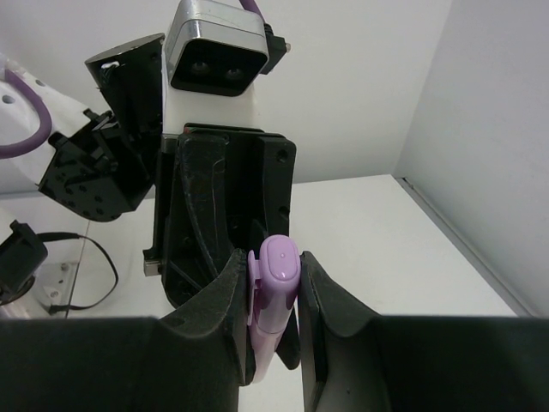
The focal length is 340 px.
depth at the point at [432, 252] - 62.1cm
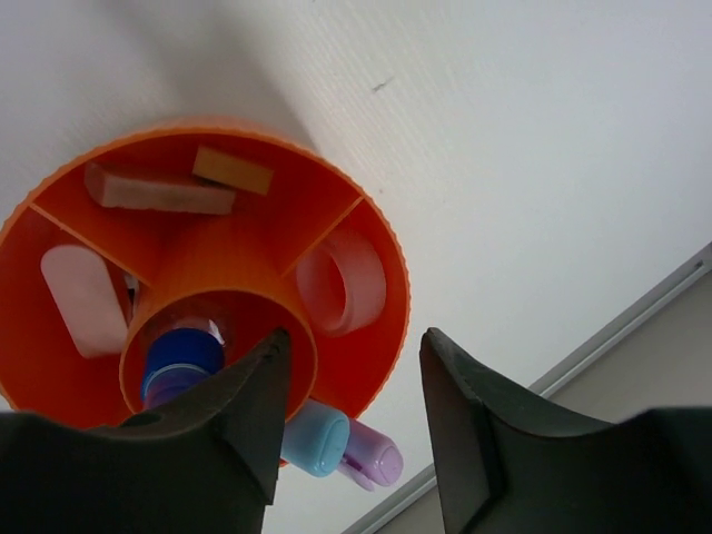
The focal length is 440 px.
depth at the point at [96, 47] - 19.2cm
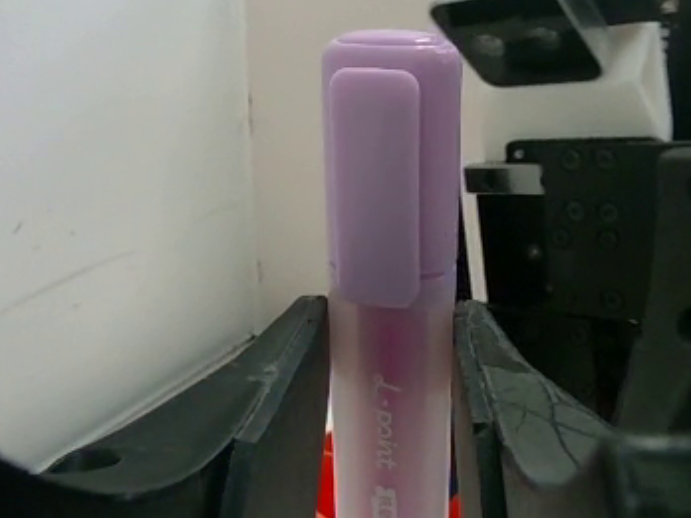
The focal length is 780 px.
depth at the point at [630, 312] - 20.2cm
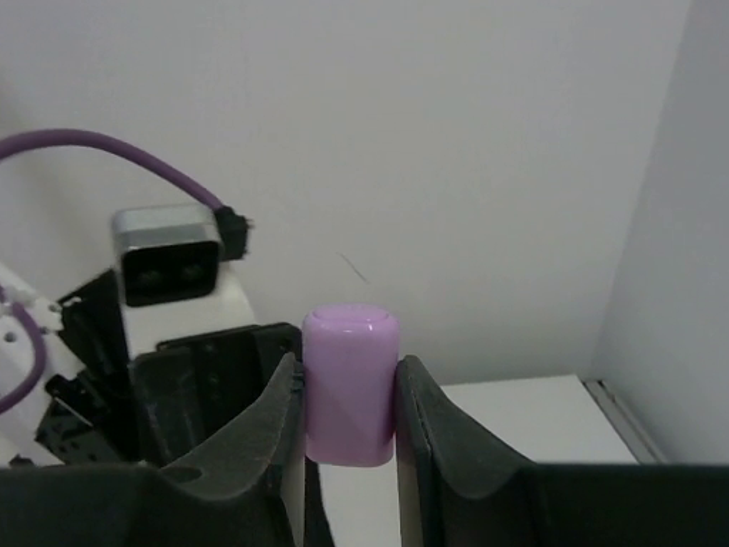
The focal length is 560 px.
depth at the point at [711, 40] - 70.9cm
